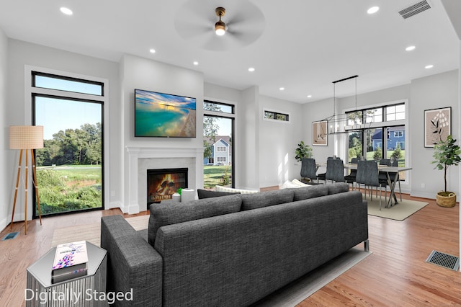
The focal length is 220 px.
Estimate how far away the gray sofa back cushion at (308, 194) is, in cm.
222.7
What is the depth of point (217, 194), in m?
1.951
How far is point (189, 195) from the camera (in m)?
2.836
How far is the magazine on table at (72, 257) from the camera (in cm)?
118.2
